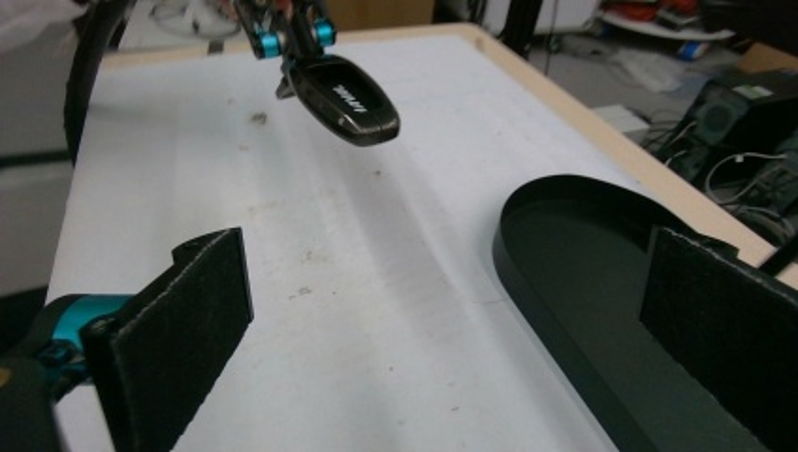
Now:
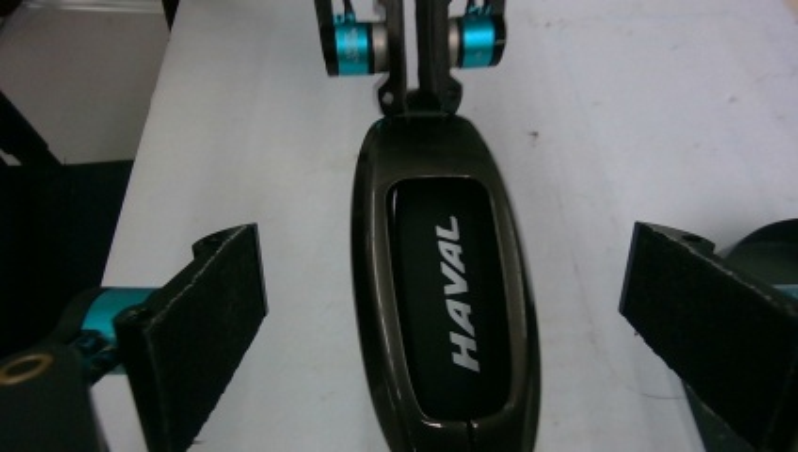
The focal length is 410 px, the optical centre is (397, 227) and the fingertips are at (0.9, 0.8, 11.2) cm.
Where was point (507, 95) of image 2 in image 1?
[354, 155]
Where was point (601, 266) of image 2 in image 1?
[440, 238]
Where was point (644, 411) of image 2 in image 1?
[486, 312]
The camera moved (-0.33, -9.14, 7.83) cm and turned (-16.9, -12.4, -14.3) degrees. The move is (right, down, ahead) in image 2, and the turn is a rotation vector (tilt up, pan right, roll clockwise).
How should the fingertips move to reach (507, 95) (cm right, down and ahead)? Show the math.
Match in image 1: (354, 155)
Lens distortion: small
With the camera's turn undone = (354, 155) rotated by (16.9, 12.4, 14.3) degrees = (481, 21)
Disparity in y = 21 - 95 = -74 px
Pixels from centre = 21 - 227 = -206 px
Depth = (focal length × move down - pixels from centre × move ahead) / disparity = (410 × (-9.14) - (-206) × 7.83) / (-74) = (-3747.4 - (-1612.98)) / (-74) = -2134.42 / (-74) = 28.8 cm
Right of the camera = (x - centre x) × depth / focal length = (507 - 397) × 28.8 / 410 = 7.7 cm
Down from the camera = (y - centre y) × depth / focal length = (95 - 227) × 28.8 / 410 = -9.3 cm
From the fingertips = (right, down, depth) - fingertips = (7.7, -9.3, 28.8) - (0.9, 0.8, 11.2) = (6.8, -10.1, 17.6) cm
Is that point where the fingertips would close? no
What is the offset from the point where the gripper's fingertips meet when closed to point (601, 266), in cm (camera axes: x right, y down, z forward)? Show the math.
Match in image 1: (440, 238)
Lens distortion: small
With the camera's turn undone = (440, 238) rotated by (16.9, 12.4, 14.3) degrees = (547, 136)
Disparity in y = 136 - 266 = -130 px
Pixels from centre = 136 - 227 = -91 px
Depth = (focal length × move down - pixels from centre × move ahead) / disparity = (410 × (-9.14) - (-91) × 7.83) / (-130) = (-3747.4 - (-712.53)) / (-130) = -3034.87 / (-130) = 23.3 cm
Right of the camera = (x - centre x) × depth / focal length = (601 - 397) × 23.3 / 410 = 11.6 cm
Down from the camera = (y - centre y) × depth / focal length = (266 - 227) × 23.3 / 410 = 2.2 cm
From the fingertips = (right, down, depth) - fingertips = (11.6, 2.2, 23.3) - (0.9, 0.8, 11.2) = (10.7, 1.4, 12.1) cm
Is that point where the fingertips would close? no
